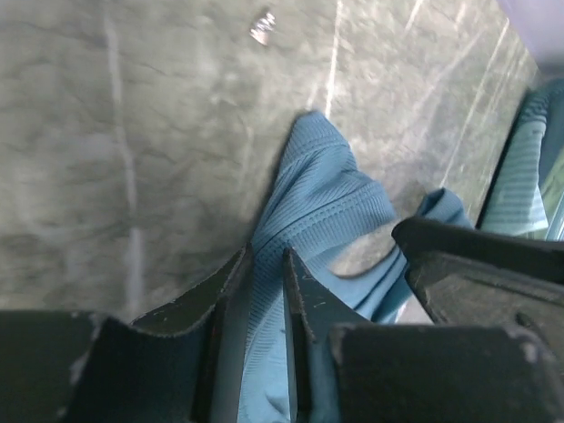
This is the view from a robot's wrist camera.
Question: I need to know: is the point at <5, 72> nearer the camera than the small white scrap at <262, 27> is?
Answer: yes

Question: what is distance of the point at <191, 220> to the camera
Reply in plain English.
Answer: The z-distance from the camera to the point at <191, 220> is 13.4cm.

Question: How far off is the small white scrap at <262, 27> from the point at <20, 245>? Reply in plain English.
Answer: A string stretched from the point at <20, 245> to the small white scrap at <262, 27> would measure 10.6cm.

Question: How much distance separates the camera from the point at <20, 245>? Reply in plain English.
Answer: Along the camera's viewing axis, the point at <20, 245> is 9.6cm out.

Question: Distance between the point at <296, 90> and the point at <5, 72> please
Reply in plain English.
Answer: The distance separating the point at <296, 90> and the point at <5, 72> is roughly 10.1cm.

Question: So is the point at <296, 90> further from the camera than 30cm, would you say?
Answer: no

